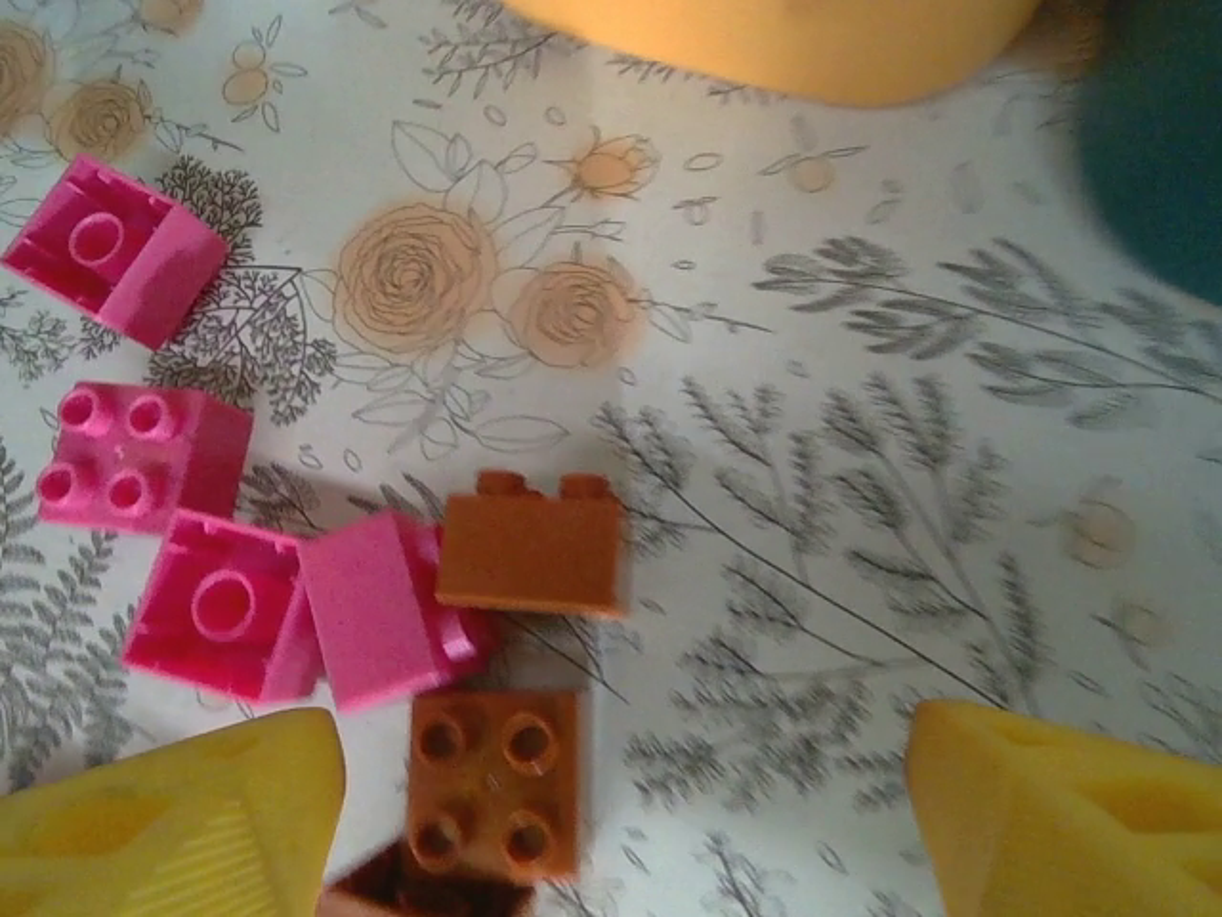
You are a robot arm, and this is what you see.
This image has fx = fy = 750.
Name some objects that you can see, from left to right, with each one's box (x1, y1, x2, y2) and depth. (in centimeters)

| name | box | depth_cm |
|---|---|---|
| pink toy brick | [0, 157, 229, 350] | 17.1 |
| pink toy brick | [36, 382, 252, 533] | 15.6 |
| pink toy brick | [122, 510, 323, 701] | 14.5 |
| pink toy brick | [302, 510, 498, 711] | 12.9 |
| orange toy brick | [405, 692, 580, 885] | 13.1 |
| orange toy brick | [437, 470, 622, 615] | 13.0 |
| yellow bowl | [506, 0, 1041, 107] | 15.3 |
| dark teal bowl | [1077, 0, 1222, 306] | 13.2 |

